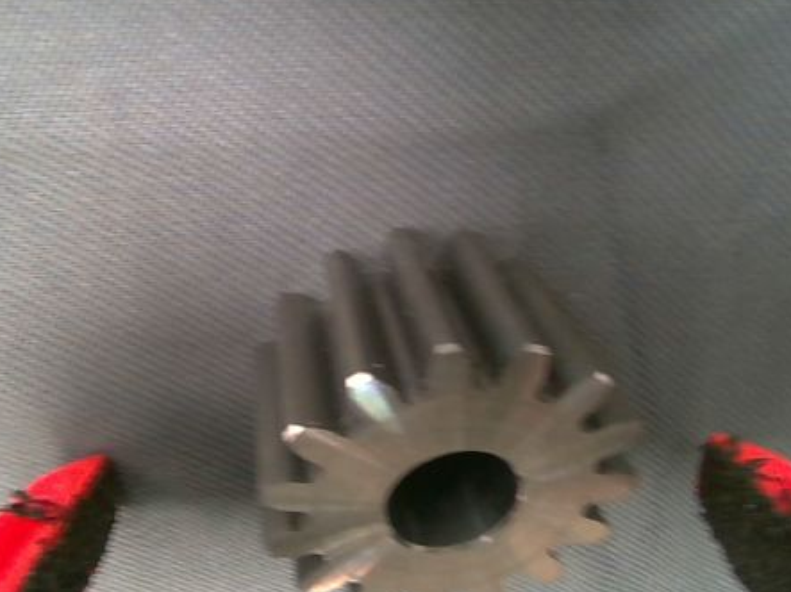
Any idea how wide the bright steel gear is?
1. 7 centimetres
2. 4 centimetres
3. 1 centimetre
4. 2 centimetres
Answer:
2
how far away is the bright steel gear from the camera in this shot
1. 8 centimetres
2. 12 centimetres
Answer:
1
